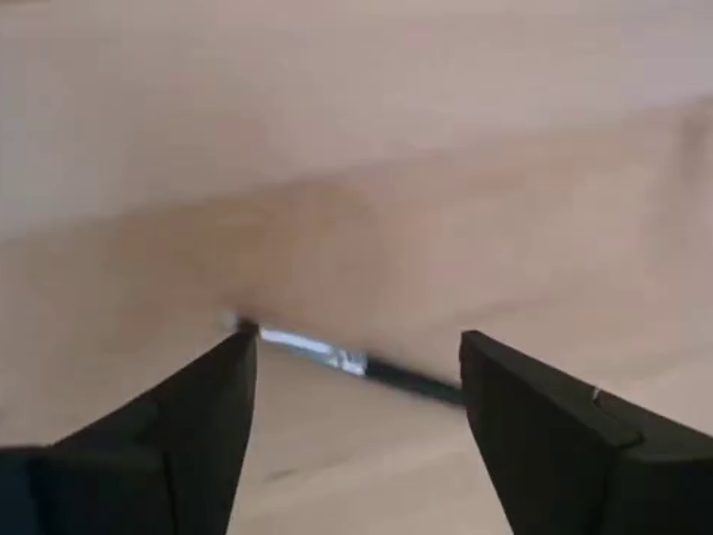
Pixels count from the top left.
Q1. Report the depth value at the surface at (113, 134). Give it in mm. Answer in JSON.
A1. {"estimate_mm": 105}

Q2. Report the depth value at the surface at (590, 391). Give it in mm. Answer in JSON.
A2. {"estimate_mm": 78}

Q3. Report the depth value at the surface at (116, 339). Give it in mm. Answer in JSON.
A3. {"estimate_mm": 118}

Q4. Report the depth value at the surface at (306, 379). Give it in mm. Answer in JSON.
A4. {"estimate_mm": 138}

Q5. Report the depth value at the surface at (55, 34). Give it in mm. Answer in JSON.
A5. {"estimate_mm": 96}

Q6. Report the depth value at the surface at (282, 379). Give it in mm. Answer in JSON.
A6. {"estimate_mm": 136}

